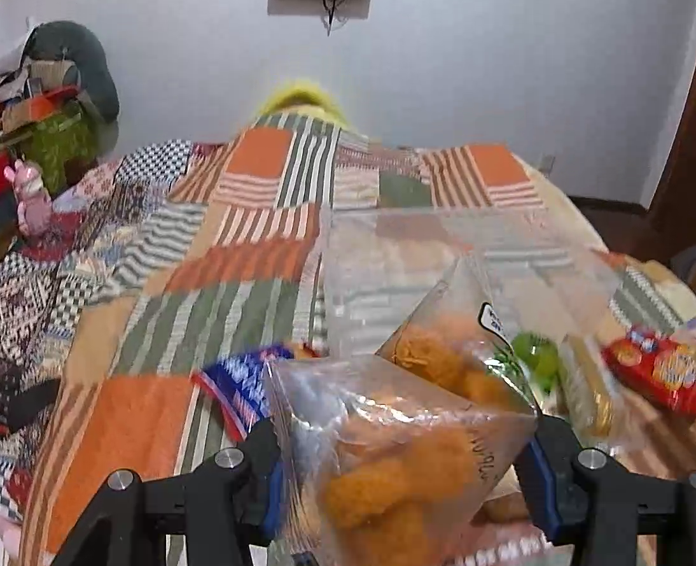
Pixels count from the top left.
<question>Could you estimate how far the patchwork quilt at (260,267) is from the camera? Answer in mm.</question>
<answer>roughly 441 mm</answer>
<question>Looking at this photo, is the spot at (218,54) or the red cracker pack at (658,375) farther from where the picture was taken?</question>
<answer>the spot at (218,54)</answer>
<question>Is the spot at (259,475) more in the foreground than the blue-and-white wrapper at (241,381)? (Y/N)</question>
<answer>Y</answer>
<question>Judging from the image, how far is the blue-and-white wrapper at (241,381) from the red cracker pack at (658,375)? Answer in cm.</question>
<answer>roughly 32.6 cm</answer>
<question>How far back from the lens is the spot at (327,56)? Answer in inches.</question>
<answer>roughly 56.7 in</answer>
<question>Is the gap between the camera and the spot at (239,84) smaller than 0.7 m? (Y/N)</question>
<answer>N</answer>
